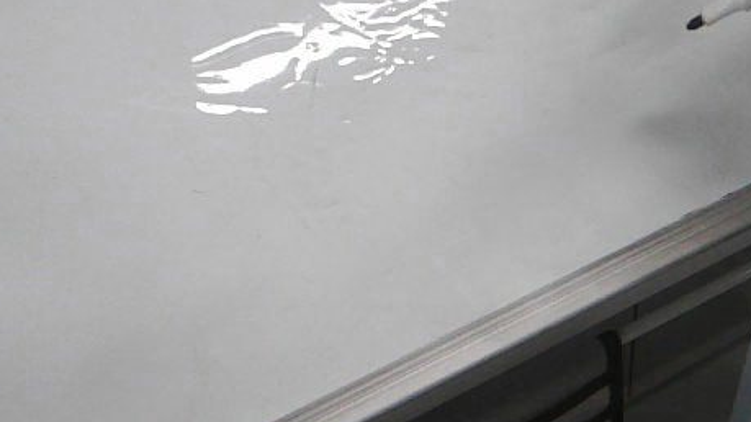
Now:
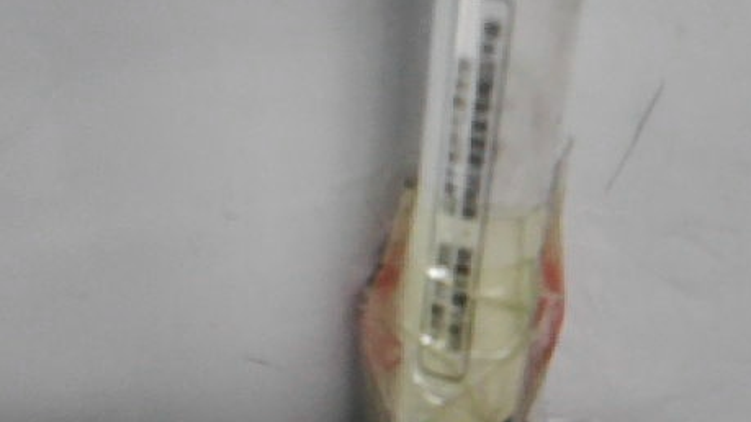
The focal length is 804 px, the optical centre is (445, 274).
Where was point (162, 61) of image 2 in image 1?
[142, 91]
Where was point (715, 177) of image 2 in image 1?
[354, 96]
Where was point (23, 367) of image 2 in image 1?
[116, 207]
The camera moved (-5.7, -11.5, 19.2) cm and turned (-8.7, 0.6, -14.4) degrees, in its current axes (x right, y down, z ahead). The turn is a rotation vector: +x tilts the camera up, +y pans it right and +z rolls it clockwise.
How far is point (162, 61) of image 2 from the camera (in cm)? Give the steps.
In image 1: (142, 91)
Lens distortion: small
Without the rotation = (142, 91) rotated by (8.7, -0.6, 14.4) degrees = (190, -120)
Shift in y = -120 - 61 = -181 px
Pixels from centre = -120 - 274 = -394 px
Depth = (focal length * move down - pixels from centre * move ahead) / shift = (804 * (-11.5) - (-394) * 19.2) / (-181) = (-9246 - (-7564.8)) / (-181) = -1681.2 / (-181) = 9.3 cm
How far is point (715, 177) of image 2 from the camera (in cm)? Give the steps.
In image 1: (354, 96)
Lens distortion: small
Without the rotation = (354, 96) rotated by (8.7, -0.6, 14.4) degrees = (406, -56)
Shift in x = 406 - 715 = -309 px
Pixels from centre = 406 - 445 = -39 px
Depth = (focal length * move right - pixels from centre * move ahead) / shift = (804 * (-5.7) - (-39) * 19.2) / (-309) = (-4582.8 - (-748.8)) / (-309) = -3834 / (-309) = 12.4 cm
